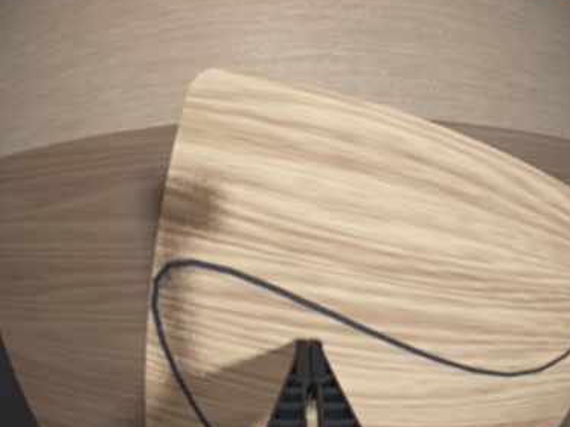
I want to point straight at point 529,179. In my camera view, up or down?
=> Up, in its own frame.
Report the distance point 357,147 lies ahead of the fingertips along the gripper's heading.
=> Estimated 1.5 cm.
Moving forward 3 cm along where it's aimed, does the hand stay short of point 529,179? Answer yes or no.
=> No
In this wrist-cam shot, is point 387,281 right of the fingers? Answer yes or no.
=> Yes
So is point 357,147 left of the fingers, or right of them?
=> Looks like right.
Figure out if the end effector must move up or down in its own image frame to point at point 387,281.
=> Up from the camera's view.
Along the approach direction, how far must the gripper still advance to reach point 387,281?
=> 0.8 cm.
